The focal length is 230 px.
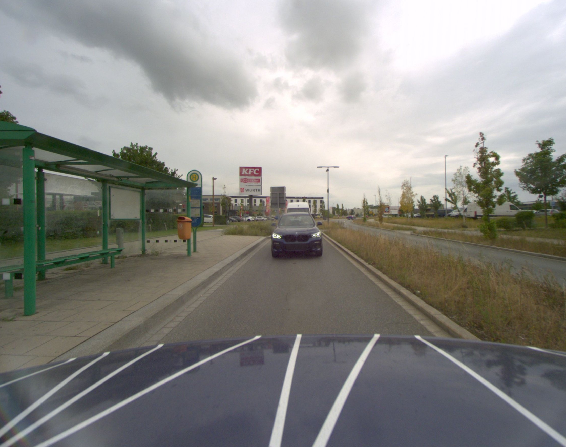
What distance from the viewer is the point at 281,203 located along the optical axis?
3757 cm

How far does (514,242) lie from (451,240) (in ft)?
9.48

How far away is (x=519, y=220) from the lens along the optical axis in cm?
1681

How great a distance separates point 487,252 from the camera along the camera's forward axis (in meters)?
9.58

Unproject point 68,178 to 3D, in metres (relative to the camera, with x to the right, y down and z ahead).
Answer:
(-4.42, -0.94, 5.13)

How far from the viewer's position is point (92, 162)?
4.01 m

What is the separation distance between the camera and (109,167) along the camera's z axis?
4.35 m

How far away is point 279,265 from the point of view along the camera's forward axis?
25.3ft

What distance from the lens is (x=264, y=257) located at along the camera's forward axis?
9.35m

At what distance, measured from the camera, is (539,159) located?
15459mm

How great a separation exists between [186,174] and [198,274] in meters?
3.92

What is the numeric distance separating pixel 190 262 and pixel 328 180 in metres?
21.3

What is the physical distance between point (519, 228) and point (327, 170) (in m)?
17.7

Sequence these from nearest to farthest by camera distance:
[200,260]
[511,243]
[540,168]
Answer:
[200,260]
[511,243]
[540,168]

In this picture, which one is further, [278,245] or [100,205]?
[278,245]

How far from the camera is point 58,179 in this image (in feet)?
17.1

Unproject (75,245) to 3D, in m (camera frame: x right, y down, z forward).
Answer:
(-8.72, 0.93, 10.51)

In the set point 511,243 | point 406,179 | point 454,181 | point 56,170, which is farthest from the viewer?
point 406,179

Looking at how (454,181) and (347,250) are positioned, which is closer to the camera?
(347,250)

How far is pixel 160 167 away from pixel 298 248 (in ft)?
49.5

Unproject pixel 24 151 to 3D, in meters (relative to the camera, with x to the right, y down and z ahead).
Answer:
(-3.25, -0.91, 3.16)

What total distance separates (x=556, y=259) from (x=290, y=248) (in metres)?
9.52
